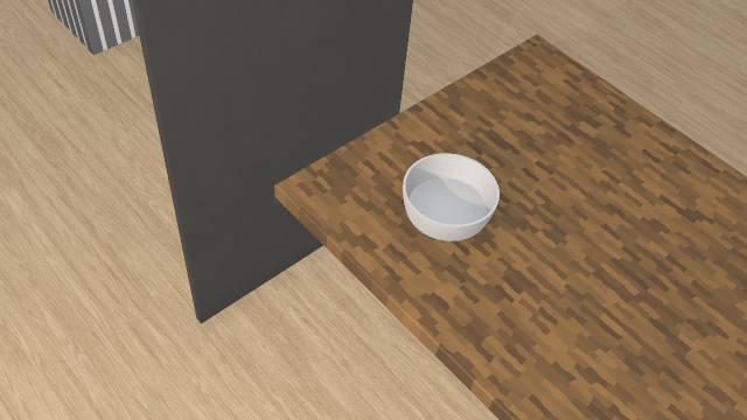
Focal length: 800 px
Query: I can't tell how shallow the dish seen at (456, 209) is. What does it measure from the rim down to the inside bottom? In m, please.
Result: about 0.04 m
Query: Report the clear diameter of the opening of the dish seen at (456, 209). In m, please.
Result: about 0.13 m
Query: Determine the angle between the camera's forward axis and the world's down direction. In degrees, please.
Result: about 40 degrees
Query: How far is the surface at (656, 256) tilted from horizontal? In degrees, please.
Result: about 0 degrees
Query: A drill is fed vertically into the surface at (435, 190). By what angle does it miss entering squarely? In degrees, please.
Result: about 0 degrees
